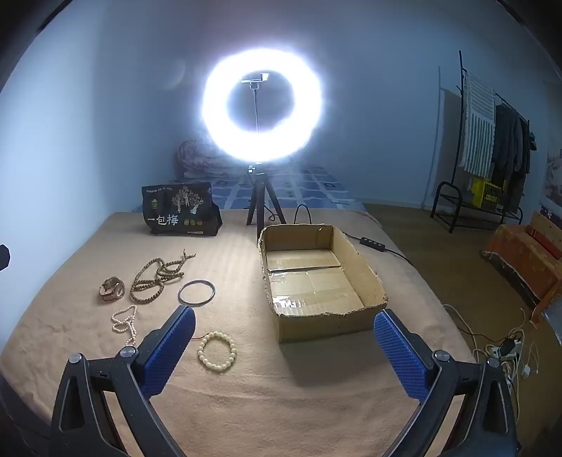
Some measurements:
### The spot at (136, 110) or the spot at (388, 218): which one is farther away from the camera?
The spot at (388, 218)

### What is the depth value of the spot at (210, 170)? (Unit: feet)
Approximately 3.9 feet

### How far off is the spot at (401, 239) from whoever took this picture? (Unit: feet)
Approximately 4.3 feet

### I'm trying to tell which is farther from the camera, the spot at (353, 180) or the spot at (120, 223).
The spot at (353, 180)

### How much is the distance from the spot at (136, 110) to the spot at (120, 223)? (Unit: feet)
Approximately 1.7 feet

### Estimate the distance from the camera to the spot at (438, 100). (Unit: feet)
Approximately 4.3 feet

